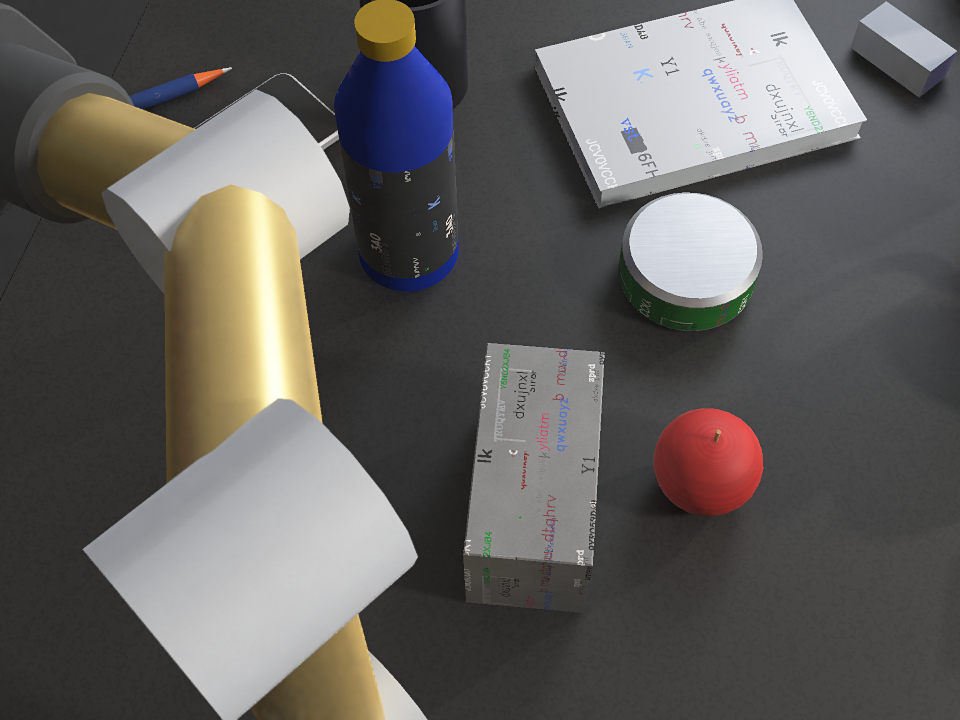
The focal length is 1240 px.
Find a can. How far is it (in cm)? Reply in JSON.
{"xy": [689, 261], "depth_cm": 74.3}
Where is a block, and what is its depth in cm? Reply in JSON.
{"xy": [903, 49], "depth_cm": 83.8}
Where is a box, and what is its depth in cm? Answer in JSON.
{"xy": [534, 478], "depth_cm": 63.2}
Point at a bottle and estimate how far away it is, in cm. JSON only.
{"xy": [398, 153], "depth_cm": 65.9}
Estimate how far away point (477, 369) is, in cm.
74.8
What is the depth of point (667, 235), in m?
0.753
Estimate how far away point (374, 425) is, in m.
0.730
